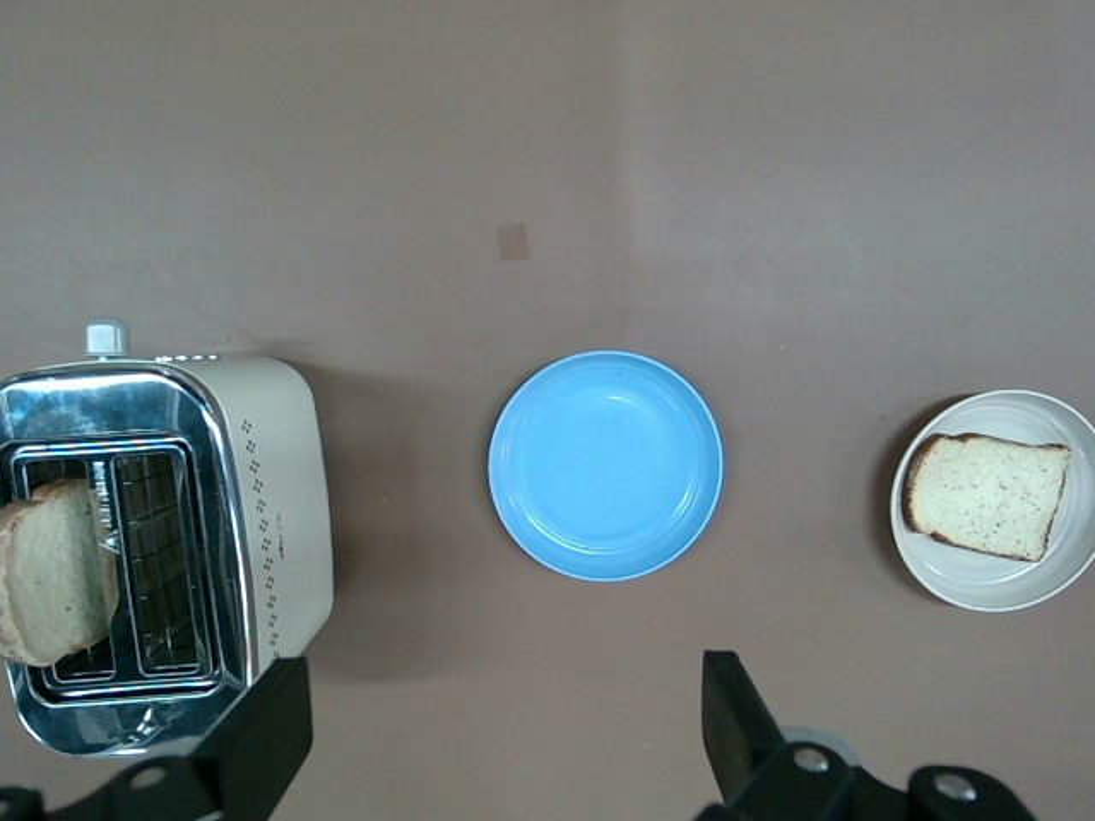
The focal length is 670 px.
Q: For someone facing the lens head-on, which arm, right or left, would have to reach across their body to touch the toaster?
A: left
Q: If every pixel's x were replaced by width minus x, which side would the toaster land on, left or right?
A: right
